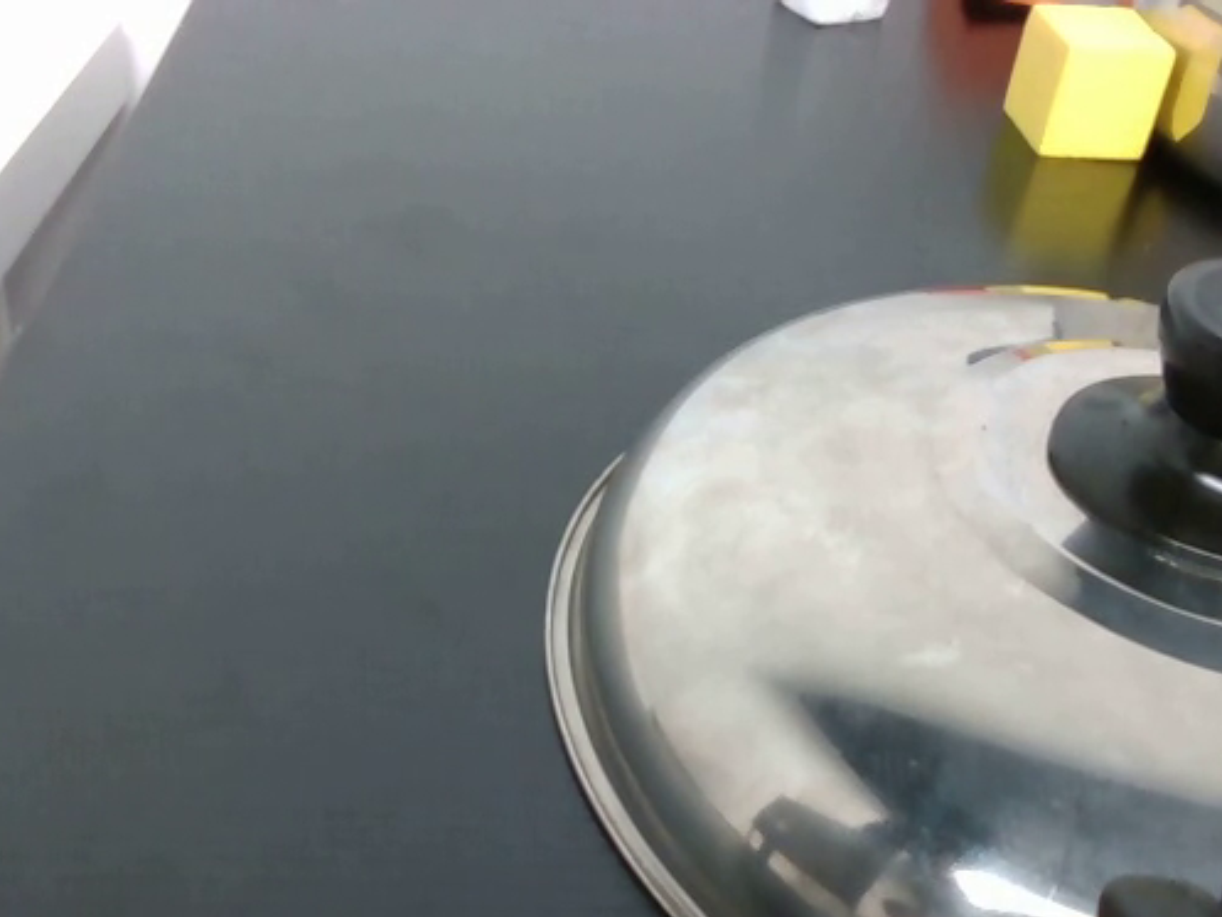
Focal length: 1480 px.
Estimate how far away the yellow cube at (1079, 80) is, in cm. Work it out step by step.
True span ≈ 4.9 cm
Endpoints: (1017, 63), (1159, 102)
Span in pixels = sqrt((1159 - 1017)^2 + (102 - 63)^2) = 147 px
Distance from the camera = focal length * true span / span in pixels = 1480 * 4.9 / 147 = 49.3 cm
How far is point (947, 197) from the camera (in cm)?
45.4
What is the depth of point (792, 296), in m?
0.388
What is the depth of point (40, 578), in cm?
26.2
